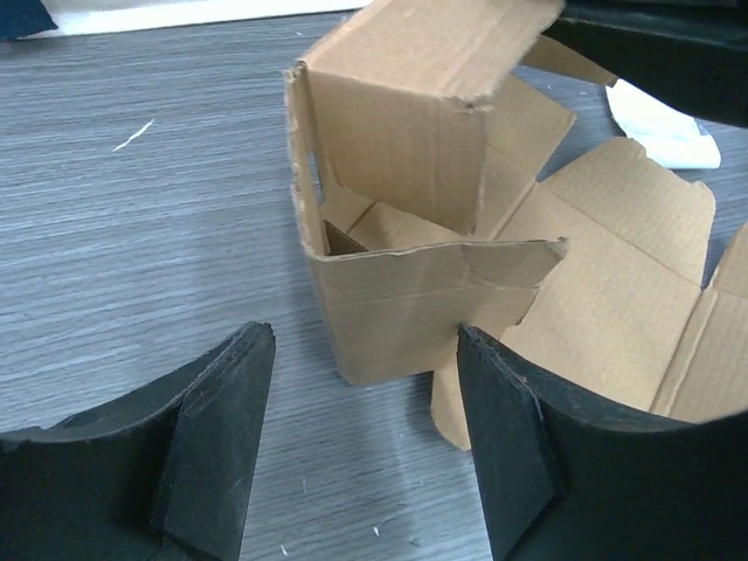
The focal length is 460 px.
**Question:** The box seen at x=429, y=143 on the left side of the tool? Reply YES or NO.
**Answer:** NO

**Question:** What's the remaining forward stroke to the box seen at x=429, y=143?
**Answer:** about 0.025 m

